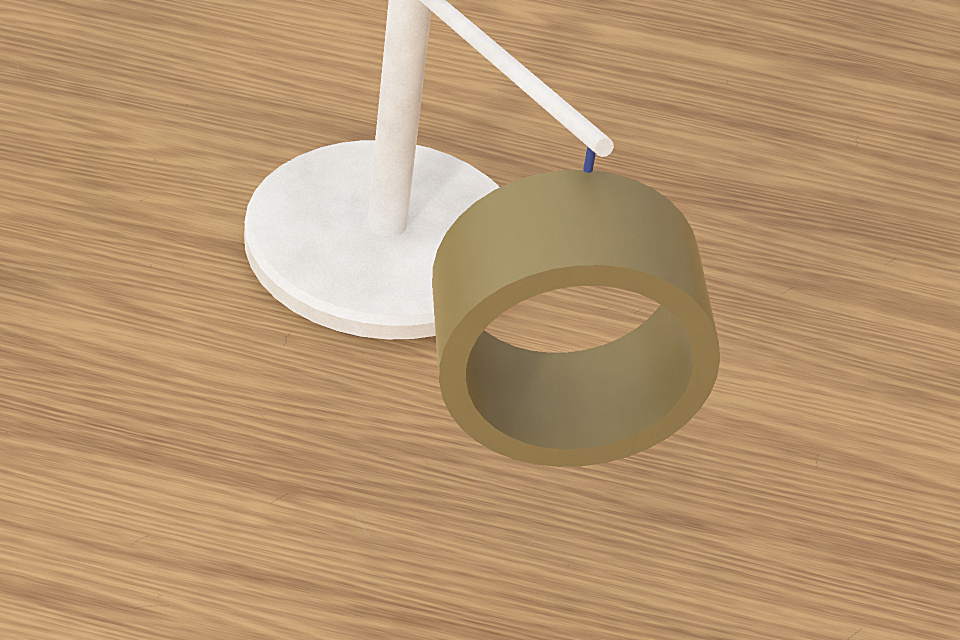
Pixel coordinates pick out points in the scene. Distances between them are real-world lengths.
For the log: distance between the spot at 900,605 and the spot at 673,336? 6.4 inches.
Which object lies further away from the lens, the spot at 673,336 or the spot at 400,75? The spot at 400,75.
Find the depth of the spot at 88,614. 29.3 inches.
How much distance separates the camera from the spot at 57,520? 30.6 inches.
